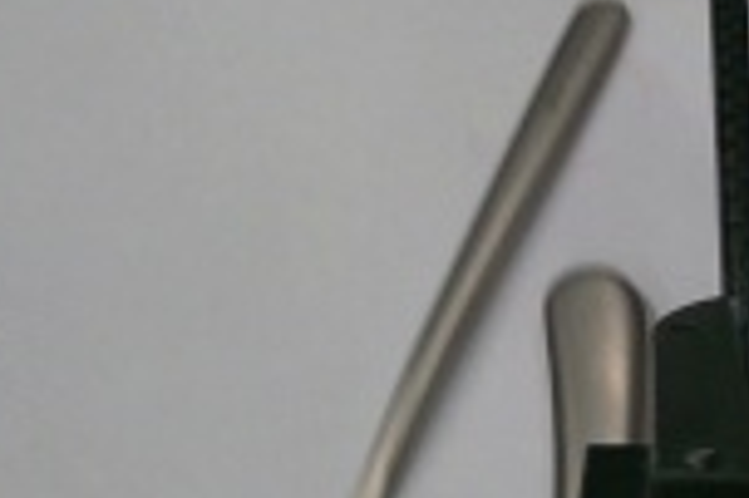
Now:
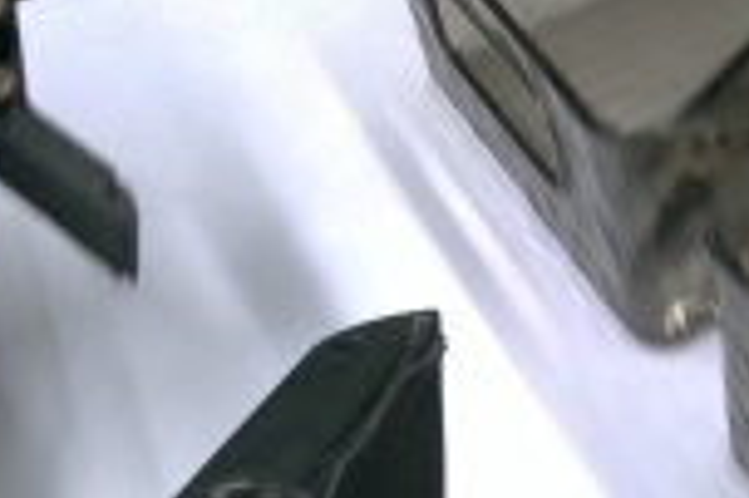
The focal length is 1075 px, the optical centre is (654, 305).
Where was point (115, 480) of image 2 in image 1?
out of view
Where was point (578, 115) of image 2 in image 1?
out of view
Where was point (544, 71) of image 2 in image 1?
out of view
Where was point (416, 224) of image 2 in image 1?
out of view
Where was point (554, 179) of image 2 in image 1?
out of view
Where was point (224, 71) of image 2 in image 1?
out of view
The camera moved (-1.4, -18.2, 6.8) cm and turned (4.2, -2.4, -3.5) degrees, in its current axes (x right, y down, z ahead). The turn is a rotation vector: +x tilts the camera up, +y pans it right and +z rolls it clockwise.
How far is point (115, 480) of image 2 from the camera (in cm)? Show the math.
Same point in image 1: out of view, so can't triangulate
Depth by eye ~ 27.7 cm
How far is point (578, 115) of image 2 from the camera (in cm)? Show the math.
Same point in image 1: out of view, so can't triangulate
Depth by eye ~ 23.5 cm
